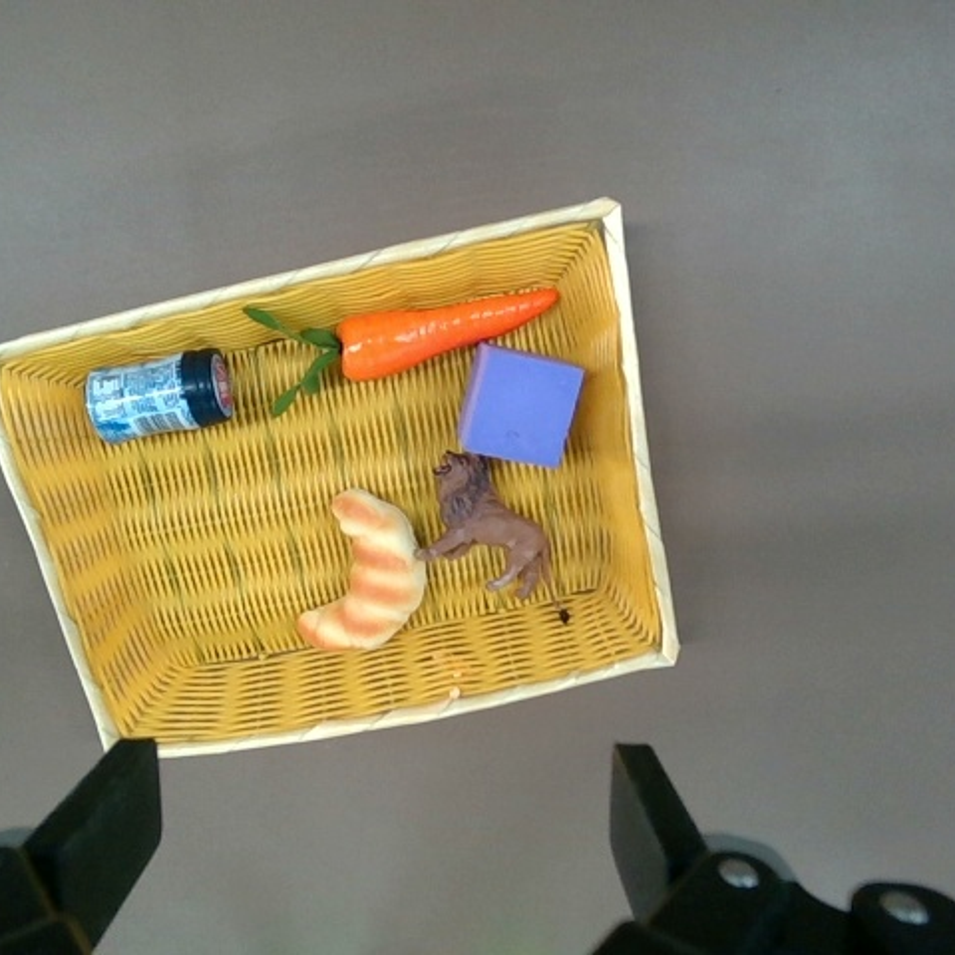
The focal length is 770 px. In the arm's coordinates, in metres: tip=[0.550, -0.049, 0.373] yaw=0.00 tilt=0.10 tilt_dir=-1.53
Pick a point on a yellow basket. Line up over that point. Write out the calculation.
Yellow basket: at (639, 500)
Spot straight below the gripper: (421, 451)
Offset right in the picture ≈ 0.133 m
Offset up in the picture ≈ -0.020 m
Picture right, in the arm's axes = (cos(yaw), sin(yaw)) = (cos(0.00), sin(0.00)) = (1.000, 0.000)
Picture up, in the arm's axes = (-sin(yaw), cos(yaw)) = (0.000, 1.000)
Move = offset right × picture right + offset up × picture up = 0.133 × (1.000, 0.000) + (-0.020) × (0.000, 1.000) = (0.133, -0.020) m
Target = tip + move = (0.550, -0.049) + (0.133, -0.020) = (0.683, -0.069) m
Distance to move = √(0.133² + (-0.020)²) = 0.134 m
Lined up before moving (within 0.02 m)? 0.134 ≥ 0.02, so no
